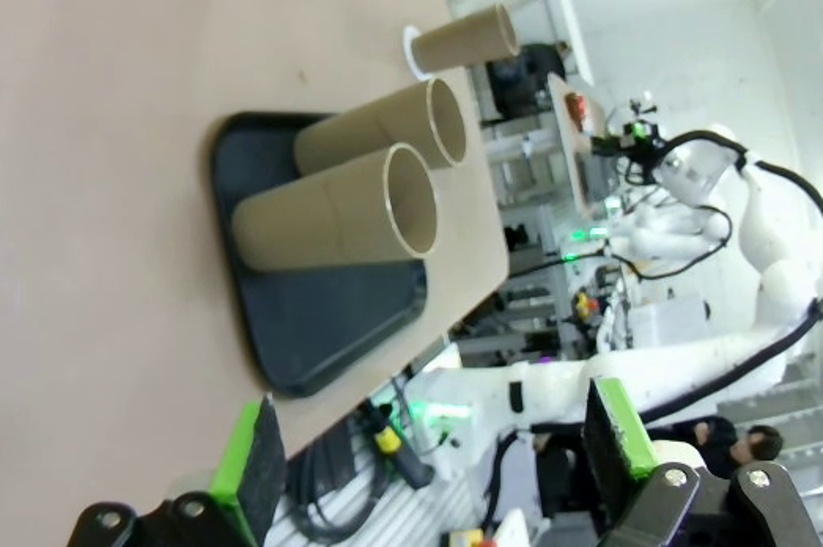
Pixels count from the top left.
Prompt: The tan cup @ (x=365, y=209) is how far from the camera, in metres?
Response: 0.392 m

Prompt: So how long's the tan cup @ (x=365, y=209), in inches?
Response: 6.6 in

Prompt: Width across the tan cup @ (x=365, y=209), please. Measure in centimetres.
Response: 7.1 cm

